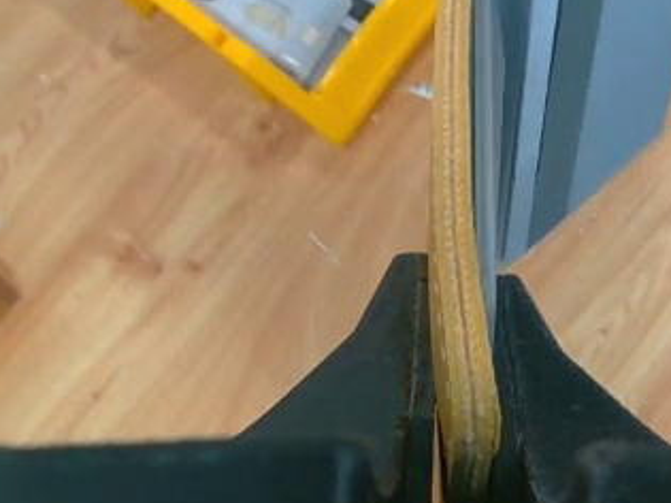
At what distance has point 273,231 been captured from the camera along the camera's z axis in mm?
467

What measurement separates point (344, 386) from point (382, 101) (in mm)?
383

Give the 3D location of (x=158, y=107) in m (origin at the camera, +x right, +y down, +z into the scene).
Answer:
(-0.090, -0.076, 0.495)

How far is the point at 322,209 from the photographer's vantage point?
1.520ft

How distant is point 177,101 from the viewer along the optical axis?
0.494 m

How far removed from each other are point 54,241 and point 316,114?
0.159 meters

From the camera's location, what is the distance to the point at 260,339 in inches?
18.02

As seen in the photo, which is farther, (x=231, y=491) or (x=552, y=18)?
(x=552, y=18)

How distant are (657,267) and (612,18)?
0.983ft

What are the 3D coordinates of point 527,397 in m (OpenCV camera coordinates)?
(0.019, 0.014, 0.091)

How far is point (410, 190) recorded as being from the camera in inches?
17.93

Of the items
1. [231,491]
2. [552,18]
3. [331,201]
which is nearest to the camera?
[231,491]

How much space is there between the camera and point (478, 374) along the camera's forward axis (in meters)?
0.090

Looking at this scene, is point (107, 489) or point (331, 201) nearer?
point (107, 489)

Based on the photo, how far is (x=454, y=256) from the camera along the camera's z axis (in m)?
0.091

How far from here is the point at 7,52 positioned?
0.523 m

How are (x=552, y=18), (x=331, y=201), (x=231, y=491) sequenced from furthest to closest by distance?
(x=331, y=201) > (x=552, y=18) > (x=231, y=491)

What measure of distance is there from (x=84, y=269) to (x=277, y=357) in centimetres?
11.1

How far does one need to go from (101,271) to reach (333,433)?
16.37 inches

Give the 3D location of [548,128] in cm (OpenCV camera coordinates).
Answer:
(3.6, -2.1, 15.3)

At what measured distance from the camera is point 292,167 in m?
0.472

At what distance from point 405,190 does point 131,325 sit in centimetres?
15.0
